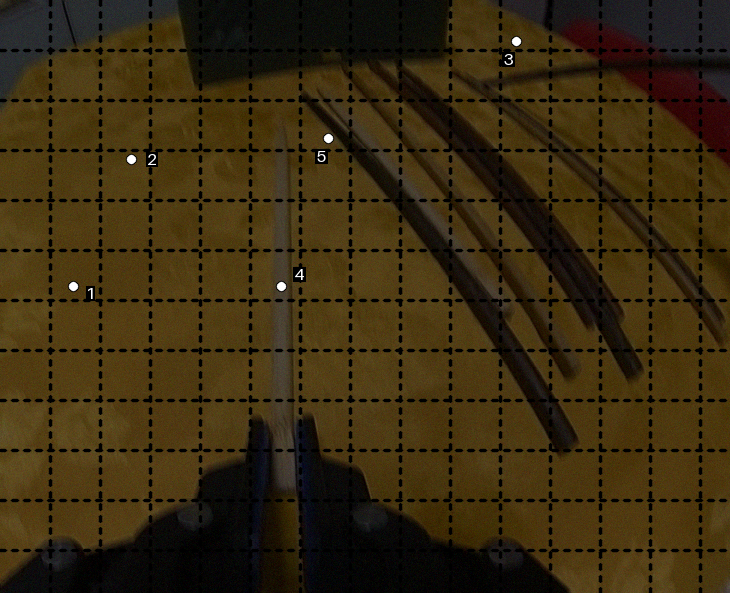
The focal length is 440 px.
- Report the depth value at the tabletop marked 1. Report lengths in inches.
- 6.1 inches or so.
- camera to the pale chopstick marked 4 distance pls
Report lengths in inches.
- That's 6.3 inches.
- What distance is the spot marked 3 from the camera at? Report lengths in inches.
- The depth is 16.5 inches.
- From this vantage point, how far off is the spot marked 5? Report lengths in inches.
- 9.2 inches or so.
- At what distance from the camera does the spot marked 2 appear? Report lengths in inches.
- Looks like 8.5 inches.
